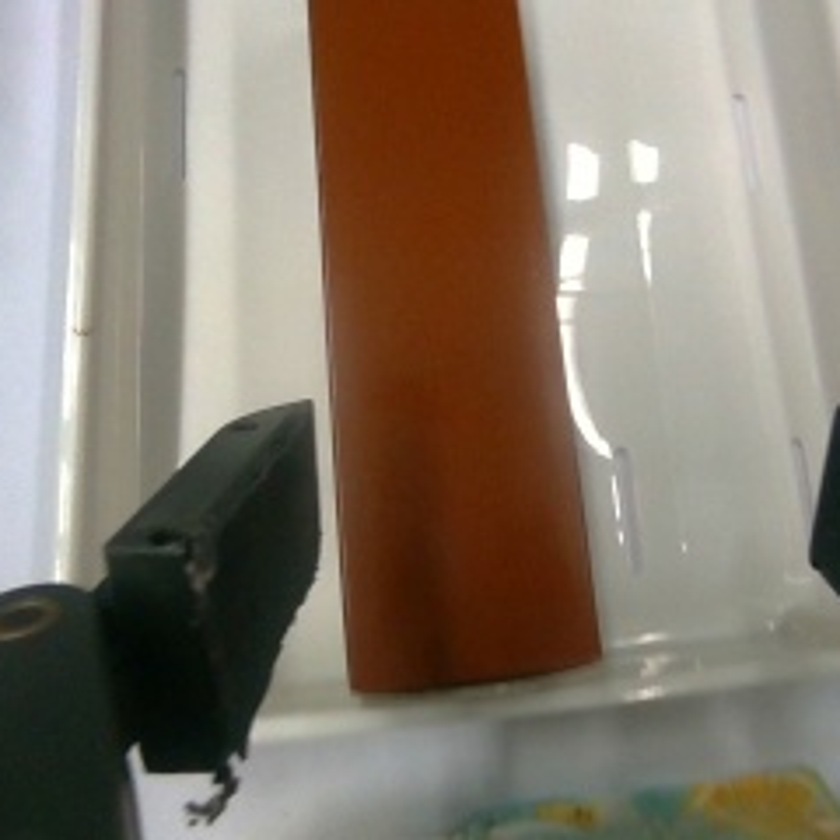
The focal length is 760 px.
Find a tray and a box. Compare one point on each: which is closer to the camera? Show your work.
Tray: pixel (733, 351), depth ≈ 22.9 cm
Box: pixel (442, 351), depth ≈ 15.4 cm
Compare the depths: 15.4 < 22.9
Closer to the camera: box
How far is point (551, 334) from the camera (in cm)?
15.8
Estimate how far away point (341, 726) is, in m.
0.153
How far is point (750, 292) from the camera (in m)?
0.234
